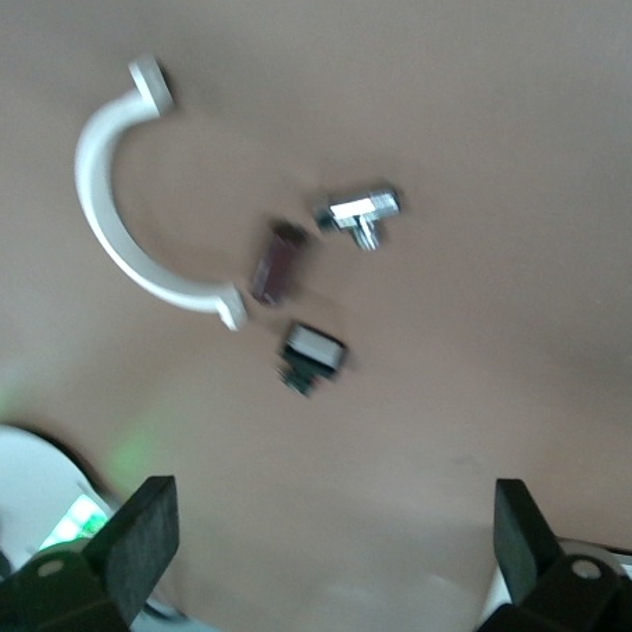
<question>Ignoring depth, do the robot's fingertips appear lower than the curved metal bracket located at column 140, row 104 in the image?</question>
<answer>Yes.</answer>
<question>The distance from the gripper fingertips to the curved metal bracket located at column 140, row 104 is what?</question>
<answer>The gap is 0.310 m.</answer>
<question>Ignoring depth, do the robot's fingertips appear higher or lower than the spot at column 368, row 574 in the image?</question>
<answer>The robot's fingertips are higher in the image.</answer>
